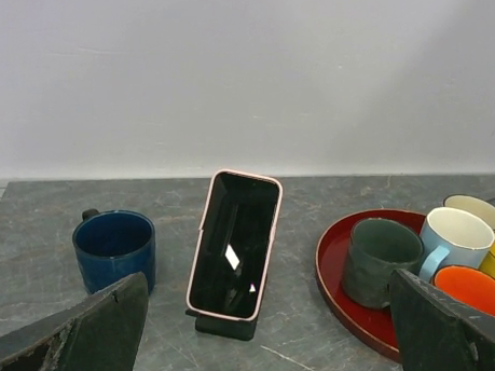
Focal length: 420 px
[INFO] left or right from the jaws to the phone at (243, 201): left
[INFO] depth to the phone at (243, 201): 437 millimeters
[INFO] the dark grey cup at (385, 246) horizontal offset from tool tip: right by 153 millimeters
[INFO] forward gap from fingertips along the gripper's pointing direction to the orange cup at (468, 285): 172 millimeters
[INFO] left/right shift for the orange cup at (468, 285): right by 224 millimeters
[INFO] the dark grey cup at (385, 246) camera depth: 563 millimeters
